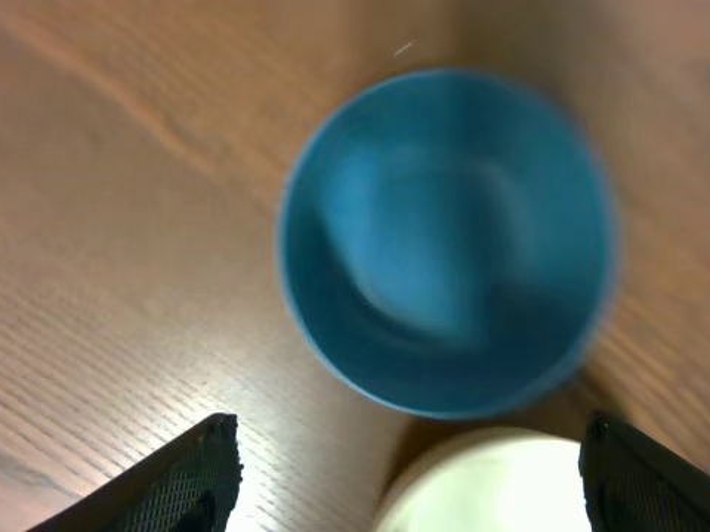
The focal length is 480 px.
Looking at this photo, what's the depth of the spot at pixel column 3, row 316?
10.9 inches

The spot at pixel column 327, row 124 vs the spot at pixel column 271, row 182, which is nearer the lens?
the spot at pixel column 327, row 124

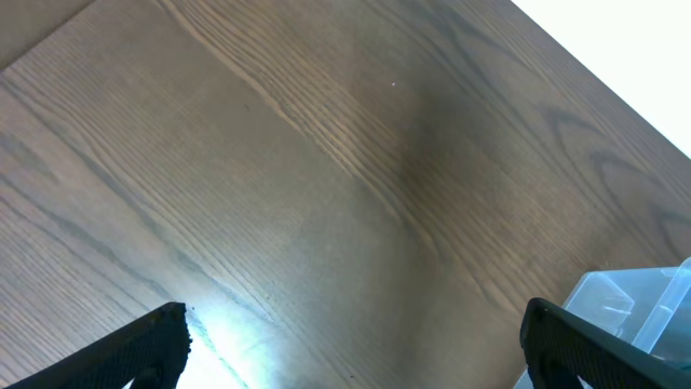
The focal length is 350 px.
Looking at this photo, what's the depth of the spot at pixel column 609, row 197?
18.5 inches

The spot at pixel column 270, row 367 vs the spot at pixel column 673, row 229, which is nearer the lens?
the spot at pixel column 270, row 367

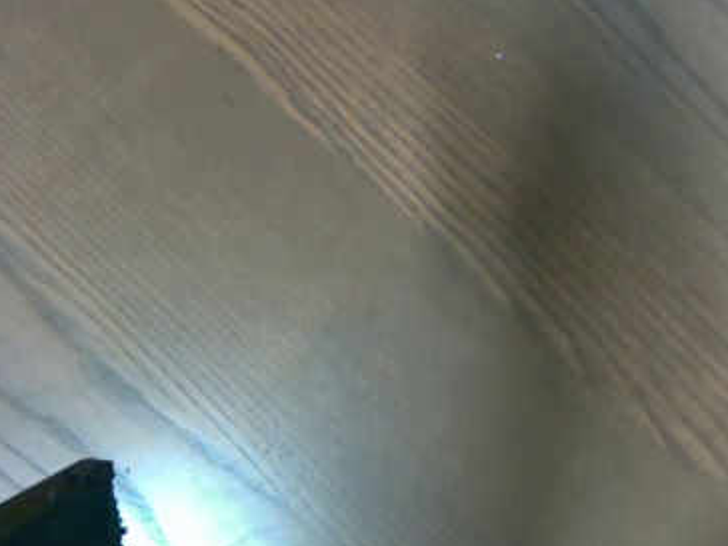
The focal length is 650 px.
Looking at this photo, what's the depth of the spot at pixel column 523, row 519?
15.8 inches

